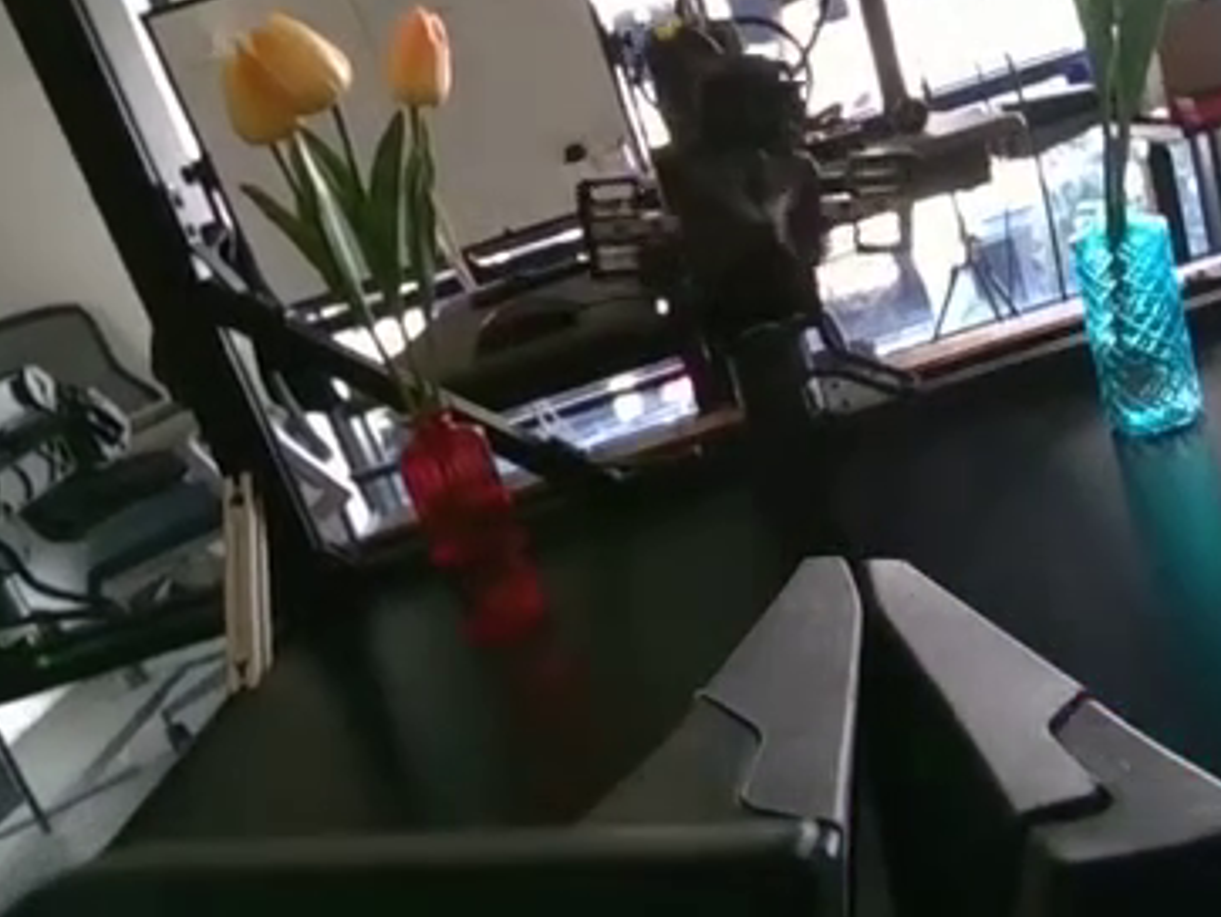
### In a left-right mirrored copy of this photo, which side shows the blue vase at (1124, 271), left or right?
left

### Which side edge of the frame is the blue vase at (1124, 271) farthest from: left or right?
left

